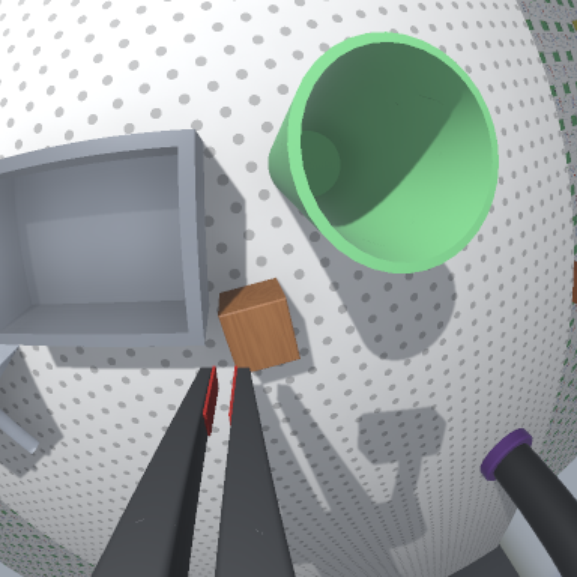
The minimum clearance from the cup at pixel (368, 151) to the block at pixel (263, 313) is 45 mm.
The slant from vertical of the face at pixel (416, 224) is 5 degrees.
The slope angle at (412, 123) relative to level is 85 degrees.
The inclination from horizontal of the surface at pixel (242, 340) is 0 degrees.
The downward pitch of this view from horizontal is 68 degrees.
